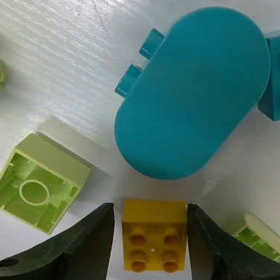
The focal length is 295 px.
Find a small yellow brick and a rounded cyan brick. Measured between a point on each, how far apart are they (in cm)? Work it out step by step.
Small yellow brick: at (154, 236), depth ~ 14.0 cm
Rounded cyan brick: at (192, 94), depth ~ 9.8 cm
Offset across the image ~ 5.8 cm
Depth offset = 14.0 - 9.8 = 4.2 cm
Total distance = sqrt(offset across the image**2 + depth offset**2) = sqrt(5.8**2 + 4.2**2) = 7.2 cm
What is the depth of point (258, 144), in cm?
13.9
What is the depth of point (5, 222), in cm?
15.8
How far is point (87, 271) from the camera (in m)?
0.096
